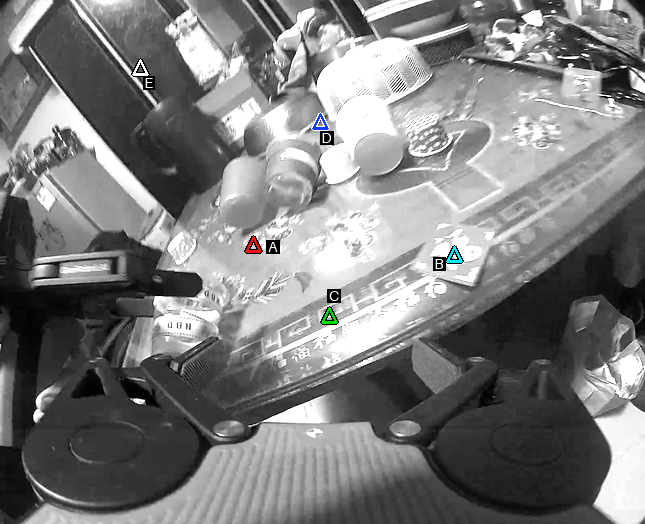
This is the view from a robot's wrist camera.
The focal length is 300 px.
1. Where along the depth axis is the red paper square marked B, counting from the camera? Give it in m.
0.191
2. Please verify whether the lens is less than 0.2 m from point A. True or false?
False.
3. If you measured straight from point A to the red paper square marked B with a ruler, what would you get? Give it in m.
0.239
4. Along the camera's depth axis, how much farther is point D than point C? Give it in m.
0.350
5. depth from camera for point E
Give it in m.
0.903
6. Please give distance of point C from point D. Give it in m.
0.486
